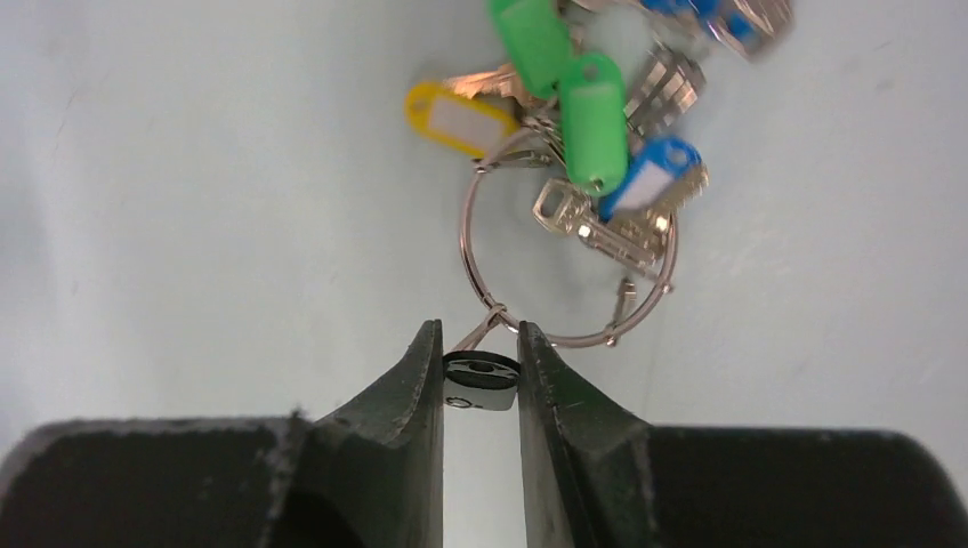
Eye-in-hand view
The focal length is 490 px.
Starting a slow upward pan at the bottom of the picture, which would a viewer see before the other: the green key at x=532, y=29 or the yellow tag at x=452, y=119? the yellow tag
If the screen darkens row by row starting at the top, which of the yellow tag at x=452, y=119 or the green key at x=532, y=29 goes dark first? the green key
